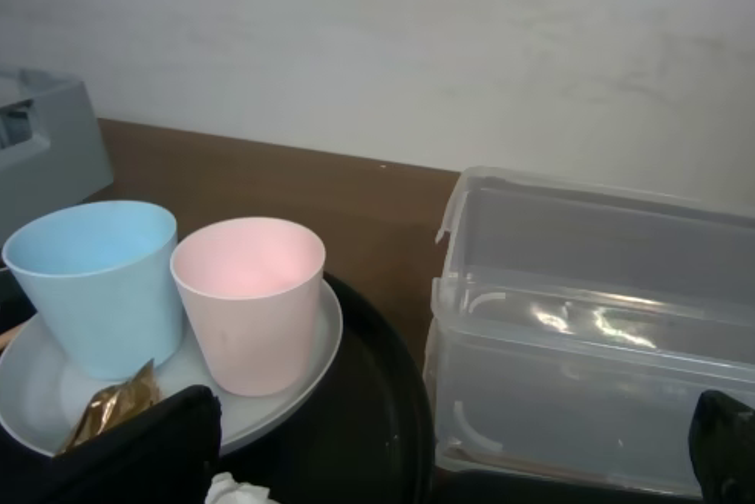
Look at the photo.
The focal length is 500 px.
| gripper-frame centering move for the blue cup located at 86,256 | Left: 211 millimetres; down: 59 millimetres |
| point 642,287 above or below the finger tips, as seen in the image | Above |
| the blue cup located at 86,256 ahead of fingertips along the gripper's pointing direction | 179 millimetres |
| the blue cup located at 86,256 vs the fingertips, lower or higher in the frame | Higher |
